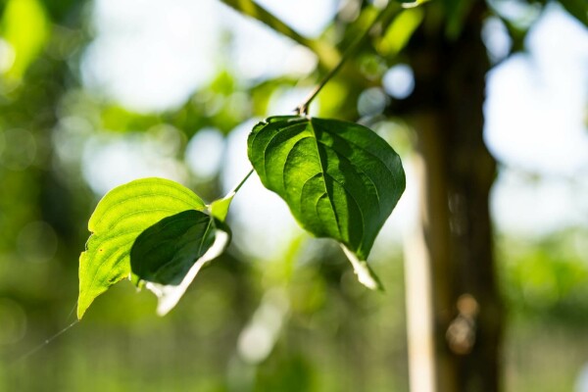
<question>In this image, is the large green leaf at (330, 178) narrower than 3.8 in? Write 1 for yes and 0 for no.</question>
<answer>1</answer>
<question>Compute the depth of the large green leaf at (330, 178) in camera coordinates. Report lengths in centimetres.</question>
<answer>51.0 cm.</answer>
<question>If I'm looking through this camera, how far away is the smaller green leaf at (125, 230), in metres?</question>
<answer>0.504 m.</answer>
